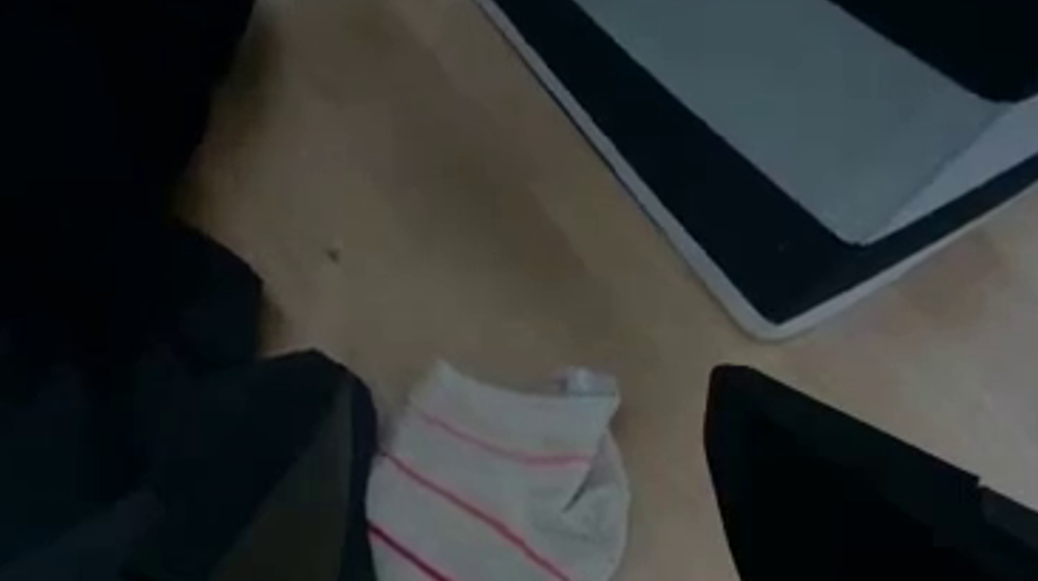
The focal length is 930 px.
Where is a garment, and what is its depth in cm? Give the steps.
Location: (500, 486)
Edge pixels: (378, 556), (619, 556)
Apparent span = 619 − 378 = 241 px
Physical span ≈ 6.9 cm
Distance = focal length × physical span / apparent span = 930 × 6.9 / 241 = 26.6 cm
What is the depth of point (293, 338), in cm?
30.2
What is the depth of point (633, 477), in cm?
28.3
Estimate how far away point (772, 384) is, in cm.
10.0
